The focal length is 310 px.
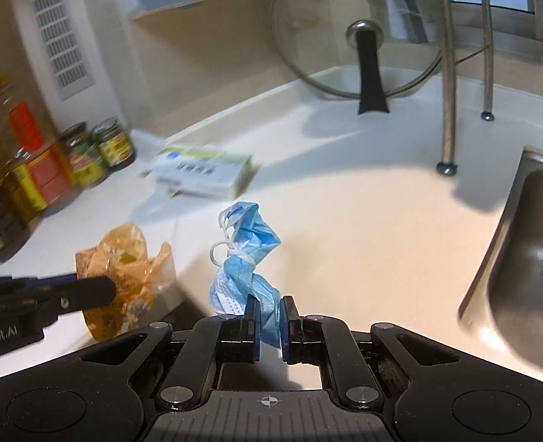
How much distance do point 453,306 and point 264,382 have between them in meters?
0.157

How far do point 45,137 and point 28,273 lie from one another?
10.32 inches

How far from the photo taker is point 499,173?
33.3 cm

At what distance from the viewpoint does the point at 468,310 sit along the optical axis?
0.213 m

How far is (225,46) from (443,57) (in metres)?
0.360

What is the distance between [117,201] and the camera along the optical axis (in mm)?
479

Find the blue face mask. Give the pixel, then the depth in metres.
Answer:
(244, 265), 0.169 metres

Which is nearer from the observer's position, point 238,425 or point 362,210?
point 238,425

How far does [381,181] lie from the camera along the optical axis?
369mm

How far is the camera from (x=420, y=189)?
34.2 cm

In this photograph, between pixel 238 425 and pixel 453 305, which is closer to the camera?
pixel 238 425

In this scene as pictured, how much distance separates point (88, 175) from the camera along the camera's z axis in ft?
1.778

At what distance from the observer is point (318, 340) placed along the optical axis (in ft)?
0.295

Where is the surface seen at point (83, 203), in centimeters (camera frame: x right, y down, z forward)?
(-34.9, -3.4, 51.5)

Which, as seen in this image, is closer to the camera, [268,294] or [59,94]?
[268,294]

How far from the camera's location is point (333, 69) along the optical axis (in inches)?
26.51

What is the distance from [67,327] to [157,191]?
254 millimetres

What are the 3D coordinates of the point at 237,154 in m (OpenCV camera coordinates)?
(-0.046, -0.091, 0.427)
